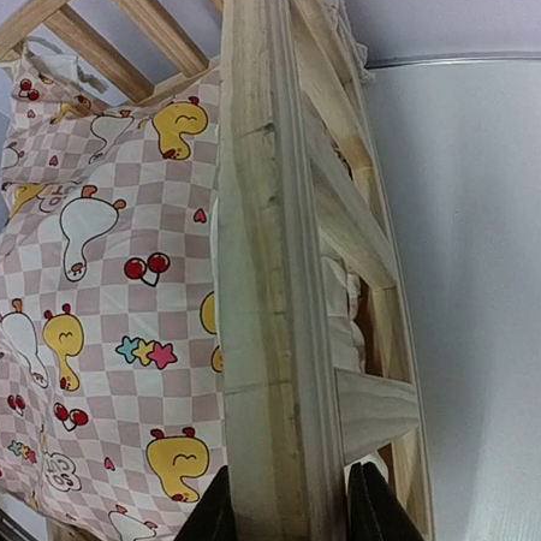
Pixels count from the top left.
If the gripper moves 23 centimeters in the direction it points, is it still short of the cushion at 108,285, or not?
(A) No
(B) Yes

A

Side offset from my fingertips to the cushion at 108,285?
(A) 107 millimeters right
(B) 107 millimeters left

B

